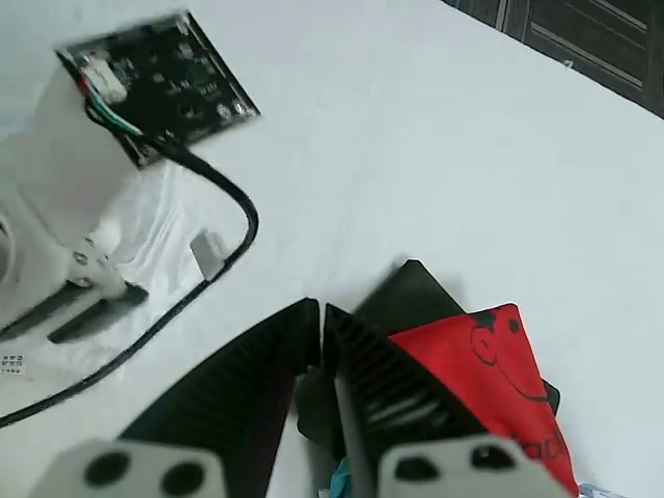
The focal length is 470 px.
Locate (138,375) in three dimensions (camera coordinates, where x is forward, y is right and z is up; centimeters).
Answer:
(29.6, -12.8, -7.9)

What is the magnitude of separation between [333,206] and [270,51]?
0.425 feet

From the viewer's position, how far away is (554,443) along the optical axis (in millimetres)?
306

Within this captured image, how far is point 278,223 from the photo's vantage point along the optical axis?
34.0cm

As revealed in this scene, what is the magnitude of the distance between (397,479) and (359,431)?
1.9cm

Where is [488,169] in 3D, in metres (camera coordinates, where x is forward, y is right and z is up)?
(0.406, 0.126, 0.069)

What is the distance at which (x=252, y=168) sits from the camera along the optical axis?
341mm

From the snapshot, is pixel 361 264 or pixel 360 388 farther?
pixel 361 264

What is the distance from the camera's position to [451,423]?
87mm

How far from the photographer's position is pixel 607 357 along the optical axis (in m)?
0.414

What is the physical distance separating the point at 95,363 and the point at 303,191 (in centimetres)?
17.8

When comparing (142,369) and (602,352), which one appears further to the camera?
(602,352)

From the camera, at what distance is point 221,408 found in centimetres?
9.1

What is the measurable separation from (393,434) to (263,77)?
0.324 metres

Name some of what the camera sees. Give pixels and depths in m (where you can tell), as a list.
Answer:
- red shirt (489, 384): 0.297 m
- black cable (252, 219)
- dark shirt (415, 292): 0.350 m

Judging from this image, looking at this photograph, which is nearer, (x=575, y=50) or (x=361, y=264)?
(x=361, y=264)

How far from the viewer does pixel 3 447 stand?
0.267 metres

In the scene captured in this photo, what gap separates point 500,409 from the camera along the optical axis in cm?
29.7
